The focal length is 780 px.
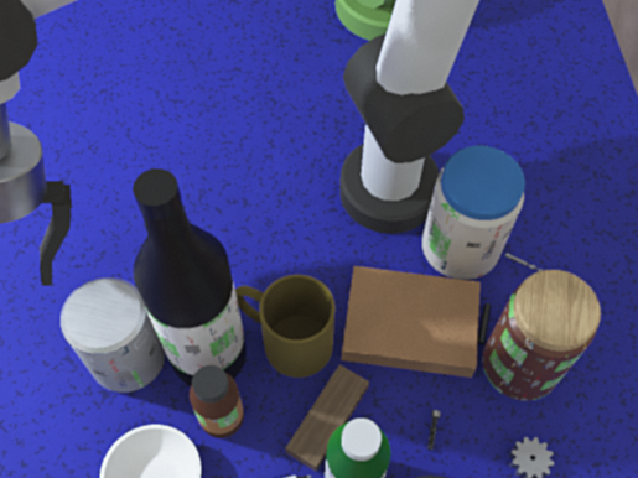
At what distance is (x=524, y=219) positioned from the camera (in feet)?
2.844

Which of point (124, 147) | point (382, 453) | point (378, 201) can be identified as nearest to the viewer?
point (382, 453)

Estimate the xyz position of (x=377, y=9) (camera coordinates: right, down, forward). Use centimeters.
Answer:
(7.2, -28.4, 97.6)

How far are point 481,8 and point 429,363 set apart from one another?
51.2 centimetres

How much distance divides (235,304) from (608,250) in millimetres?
425

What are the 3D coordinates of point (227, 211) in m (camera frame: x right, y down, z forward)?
(-0.101, -0.031, 0.870)

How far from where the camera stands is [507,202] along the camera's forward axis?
72.0cm

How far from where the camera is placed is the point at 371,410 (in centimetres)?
75.7

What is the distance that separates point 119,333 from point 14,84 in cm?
22.3

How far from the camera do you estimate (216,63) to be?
3.203 ft

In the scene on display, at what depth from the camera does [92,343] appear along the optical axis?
2.209 ft

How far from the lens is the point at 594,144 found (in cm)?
91.9

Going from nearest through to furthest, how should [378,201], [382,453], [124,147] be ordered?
[382,453], [378,201], [124,147]

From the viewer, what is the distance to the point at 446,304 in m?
0.785

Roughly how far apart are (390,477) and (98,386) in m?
0.297

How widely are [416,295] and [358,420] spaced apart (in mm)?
213

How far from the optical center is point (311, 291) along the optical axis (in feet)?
2.455

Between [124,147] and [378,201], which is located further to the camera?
[124,147]

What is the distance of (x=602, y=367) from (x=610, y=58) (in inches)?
16.48

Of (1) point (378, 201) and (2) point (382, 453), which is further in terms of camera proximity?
(1) point (378, 201)

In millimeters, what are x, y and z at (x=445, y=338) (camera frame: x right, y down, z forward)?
(125, 98, 766)

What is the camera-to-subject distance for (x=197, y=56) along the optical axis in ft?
3.222
